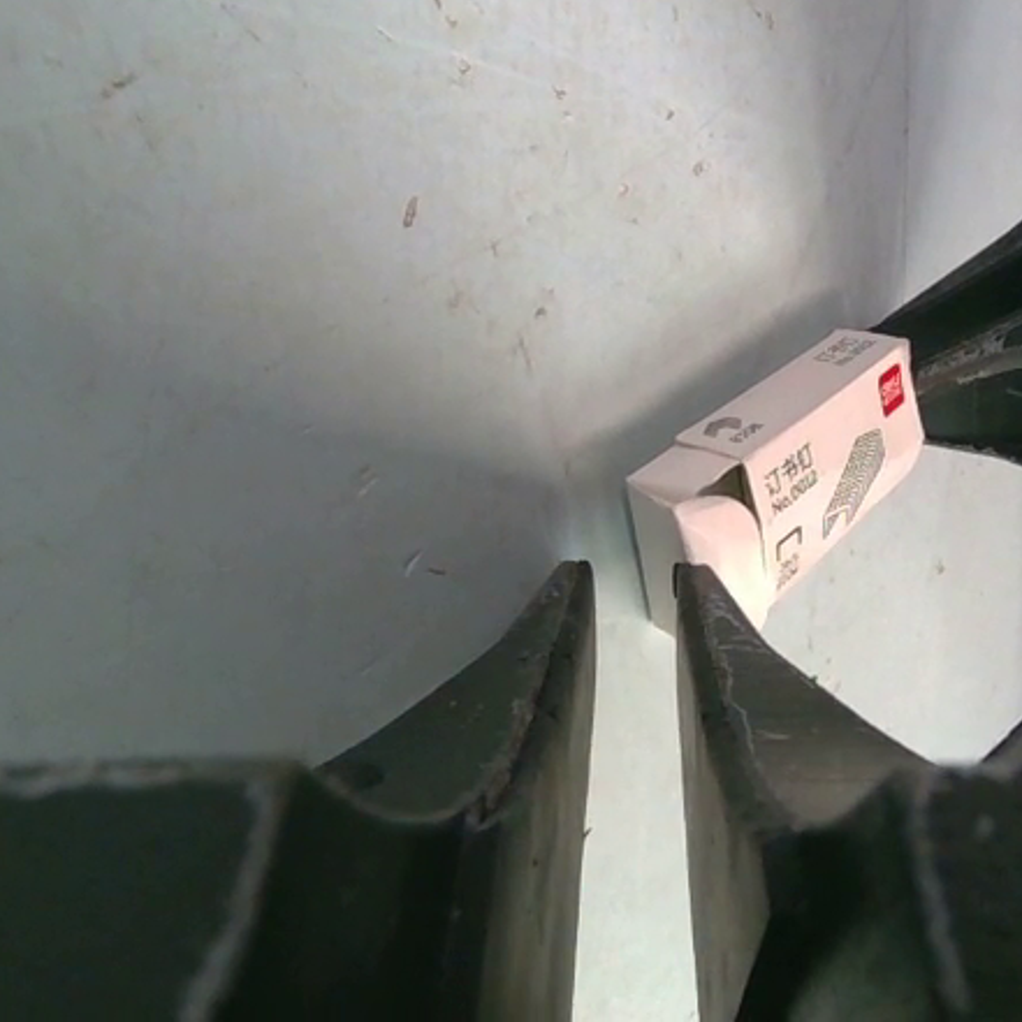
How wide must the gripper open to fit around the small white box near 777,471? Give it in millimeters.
Approximately 31 mm.

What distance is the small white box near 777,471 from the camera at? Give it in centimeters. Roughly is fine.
Approximately 16 cm.

